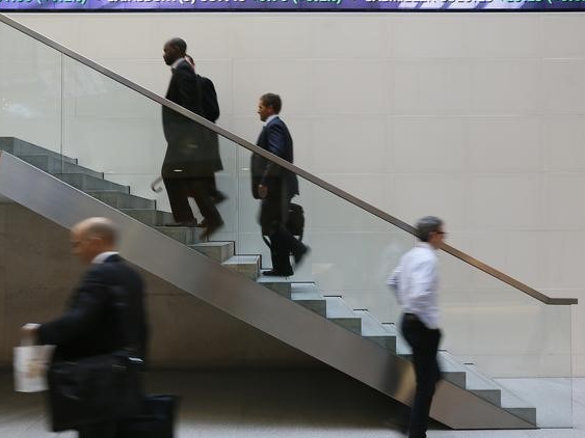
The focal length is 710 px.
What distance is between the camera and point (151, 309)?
8.04 metres

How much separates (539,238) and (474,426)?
3089 mm

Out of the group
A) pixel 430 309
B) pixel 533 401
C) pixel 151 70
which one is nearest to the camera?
pixel 430 309

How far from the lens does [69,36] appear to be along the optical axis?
803 cm

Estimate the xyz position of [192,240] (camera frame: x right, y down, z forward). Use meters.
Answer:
(-0.82, 0.18, 5.82)

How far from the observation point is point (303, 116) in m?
8.09

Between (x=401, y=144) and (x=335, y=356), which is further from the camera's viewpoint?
(x=401, y=144)

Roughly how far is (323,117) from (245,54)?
1144 mm

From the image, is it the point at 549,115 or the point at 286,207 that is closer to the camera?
the point at 286,207

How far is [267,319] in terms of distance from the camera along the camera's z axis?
5.70 metres

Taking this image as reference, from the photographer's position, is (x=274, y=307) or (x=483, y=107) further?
(x=483, y=107)

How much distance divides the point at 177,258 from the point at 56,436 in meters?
1.66

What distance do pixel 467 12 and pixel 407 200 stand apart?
7.36ft

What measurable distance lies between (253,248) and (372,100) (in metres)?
3.09

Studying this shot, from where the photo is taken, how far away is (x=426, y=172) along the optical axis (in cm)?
809

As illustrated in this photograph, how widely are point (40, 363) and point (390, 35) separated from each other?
6.02 meters

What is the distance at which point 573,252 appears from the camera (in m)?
8.08

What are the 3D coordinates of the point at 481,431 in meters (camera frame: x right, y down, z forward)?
(1.50, 1.69, 5.66)

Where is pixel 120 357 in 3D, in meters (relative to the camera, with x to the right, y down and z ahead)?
(-0.81, 0.65, 3.29)

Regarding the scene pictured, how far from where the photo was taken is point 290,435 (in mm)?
5443

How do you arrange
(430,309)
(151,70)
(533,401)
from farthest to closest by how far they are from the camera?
(151,70) → (533,401) → (430,309)

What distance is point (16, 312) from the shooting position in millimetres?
8020

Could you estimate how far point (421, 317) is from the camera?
4.88 meters
